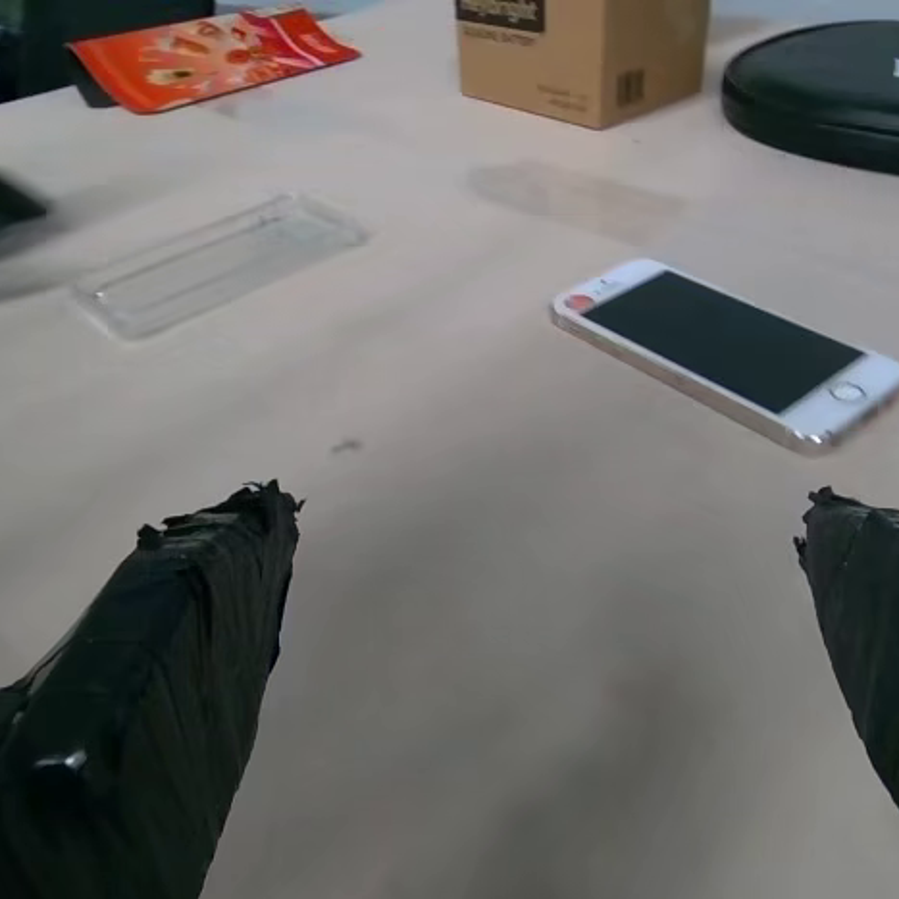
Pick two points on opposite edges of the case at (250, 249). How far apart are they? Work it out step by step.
True span ≈ 12.8 cm
Endpoints: (91, 318), (337, 212)
Span in the image = sqrt((337 - 91)^2 + (318 - 212)^2) = 268 px
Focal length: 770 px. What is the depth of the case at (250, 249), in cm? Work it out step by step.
Depth = focal length * true span / span in the image = 770 * 12.8 / 268 = 36.8 cm
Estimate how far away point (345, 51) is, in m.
0.63
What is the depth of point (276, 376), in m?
0.27
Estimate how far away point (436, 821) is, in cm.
14.3
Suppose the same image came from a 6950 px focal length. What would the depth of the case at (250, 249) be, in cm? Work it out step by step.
Depth = focal length * true span / span in the image = 6950 * 12.8 / 268 = 331.9 cm
